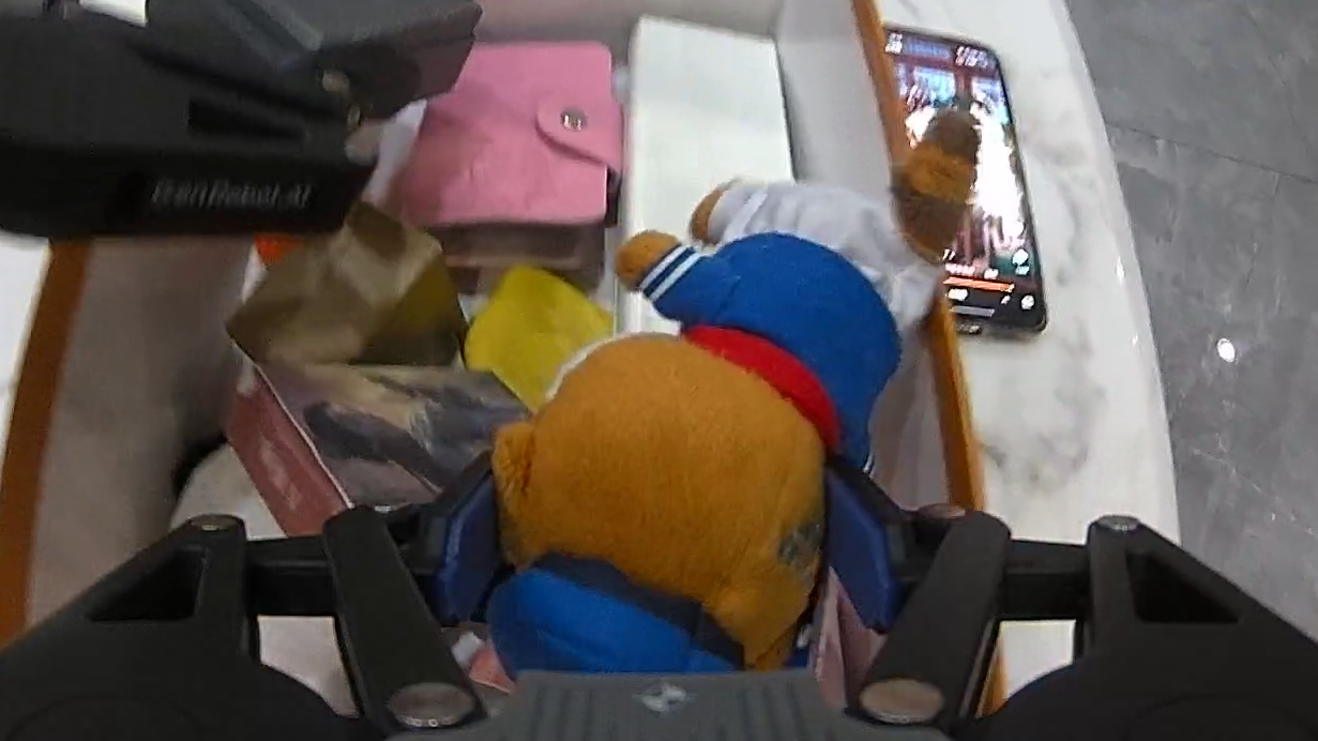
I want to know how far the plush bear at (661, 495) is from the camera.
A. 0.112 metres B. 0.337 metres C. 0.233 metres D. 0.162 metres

A.

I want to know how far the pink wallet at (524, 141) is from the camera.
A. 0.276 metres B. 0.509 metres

A.

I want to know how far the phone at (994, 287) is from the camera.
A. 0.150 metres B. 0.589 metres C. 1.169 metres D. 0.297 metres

D.

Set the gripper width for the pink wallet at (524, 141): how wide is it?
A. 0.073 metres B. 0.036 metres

A.

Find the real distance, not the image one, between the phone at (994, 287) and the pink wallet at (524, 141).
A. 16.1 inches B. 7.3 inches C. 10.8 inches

B.

